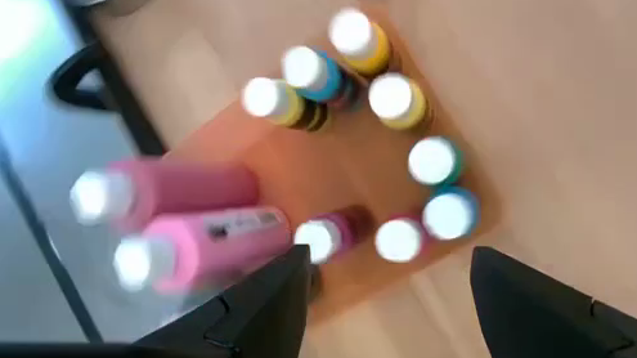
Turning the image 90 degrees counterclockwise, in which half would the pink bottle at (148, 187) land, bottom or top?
bottom

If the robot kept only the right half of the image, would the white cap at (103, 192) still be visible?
no

